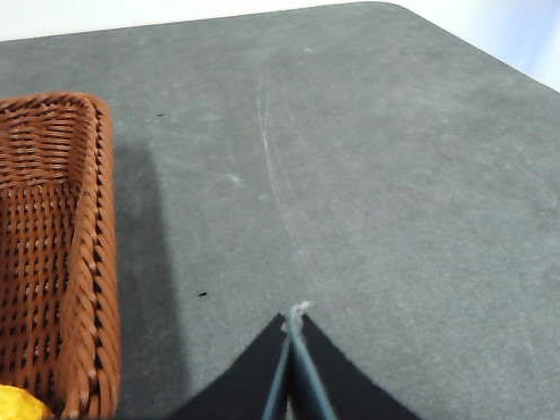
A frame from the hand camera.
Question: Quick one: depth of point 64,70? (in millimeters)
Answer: 579

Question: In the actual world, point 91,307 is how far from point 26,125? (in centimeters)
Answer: 21

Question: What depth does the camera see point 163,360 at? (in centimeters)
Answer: 26

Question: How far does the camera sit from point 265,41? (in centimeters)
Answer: 65

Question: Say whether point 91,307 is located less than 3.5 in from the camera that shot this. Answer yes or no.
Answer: No

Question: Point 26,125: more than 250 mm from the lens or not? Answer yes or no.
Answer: Yes

